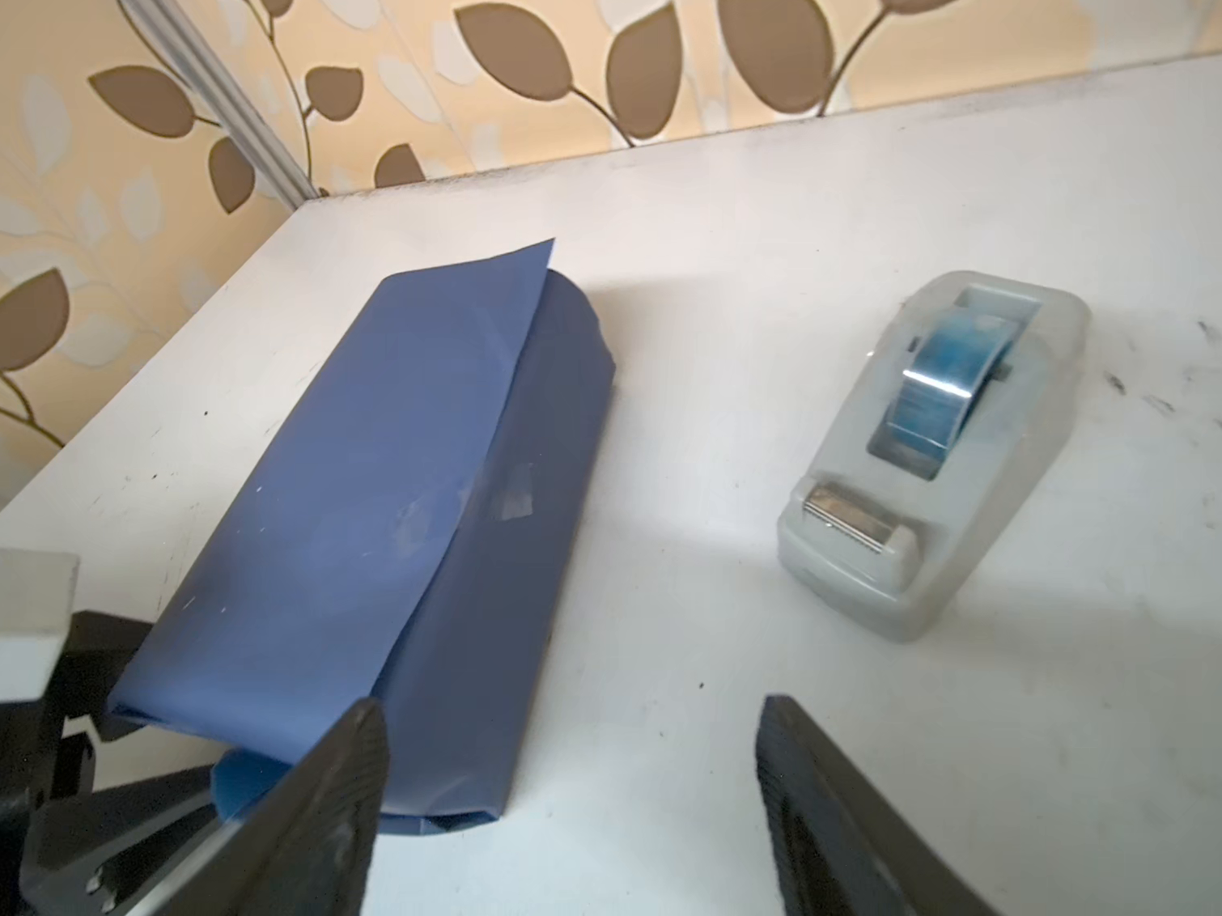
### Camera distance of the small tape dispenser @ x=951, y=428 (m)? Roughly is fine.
0.17 meters

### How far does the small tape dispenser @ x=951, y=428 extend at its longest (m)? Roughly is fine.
0.12 meters

